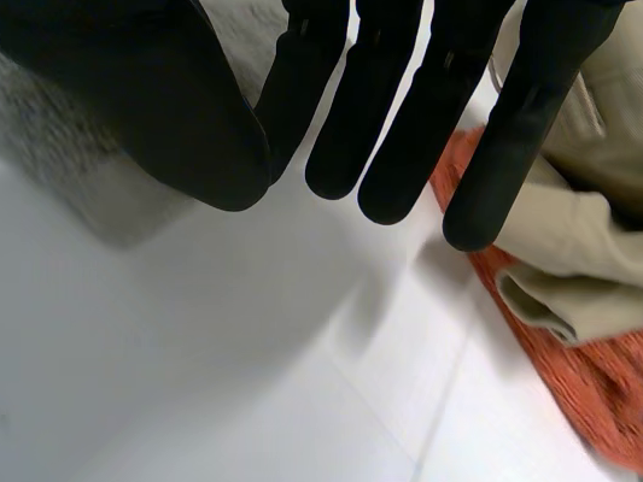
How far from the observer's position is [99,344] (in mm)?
103

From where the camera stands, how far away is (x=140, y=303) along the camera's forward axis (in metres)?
0.115

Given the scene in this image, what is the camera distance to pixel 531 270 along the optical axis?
0.603 feet

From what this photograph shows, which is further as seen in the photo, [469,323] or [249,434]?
[469,323]

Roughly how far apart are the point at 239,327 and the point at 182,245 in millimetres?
27

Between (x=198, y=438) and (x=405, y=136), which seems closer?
(x=198, y=438)

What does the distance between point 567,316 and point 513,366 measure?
55mm

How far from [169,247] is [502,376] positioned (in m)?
0.153

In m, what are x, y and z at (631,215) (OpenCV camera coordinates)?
(0.132, -0.011, 0.199)

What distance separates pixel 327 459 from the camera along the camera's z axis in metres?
0.126

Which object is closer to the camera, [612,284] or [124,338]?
[124,338]

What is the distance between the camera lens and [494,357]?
8.23 inches

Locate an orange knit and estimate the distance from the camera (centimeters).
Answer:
(619, 387), 21.5 centimeters

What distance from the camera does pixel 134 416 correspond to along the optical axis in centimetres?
10.0

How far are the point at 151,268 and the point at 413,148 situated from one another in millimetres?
75

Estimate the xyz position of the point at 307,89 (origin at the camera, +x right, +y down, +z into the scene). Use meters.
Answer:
(-0.004, -0.042, 0.131)

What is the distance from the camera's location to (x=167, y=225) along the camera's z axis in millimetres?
131

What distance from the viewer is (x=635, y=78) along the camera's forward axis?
0.159 metres
